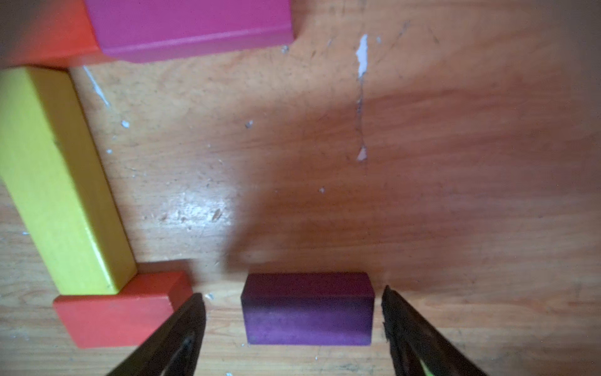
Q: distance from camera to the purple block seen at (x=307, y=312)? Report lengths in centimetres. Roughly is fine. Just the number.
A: 9
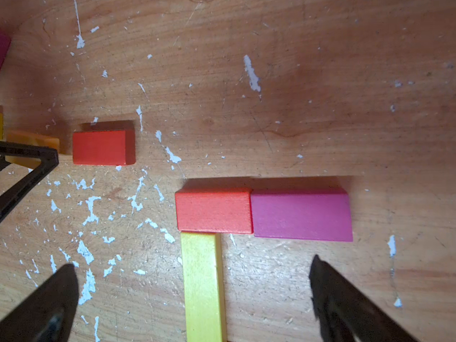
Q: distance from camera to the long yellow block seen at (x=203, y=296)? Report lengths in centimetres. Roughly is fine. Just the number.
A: 19
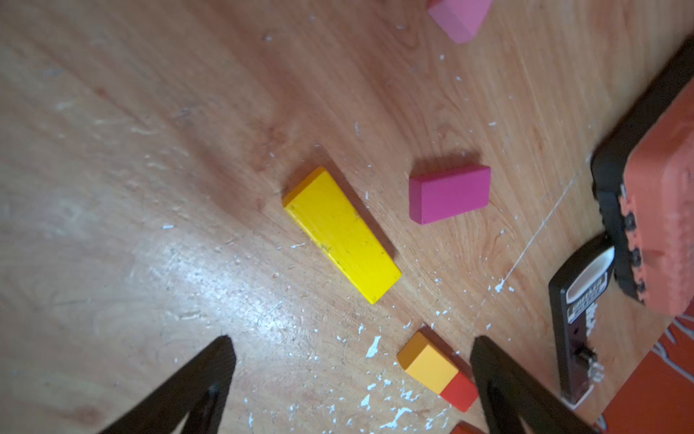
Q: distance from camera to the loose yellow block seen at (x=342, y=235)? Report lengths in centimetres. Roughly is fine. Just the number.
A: 14
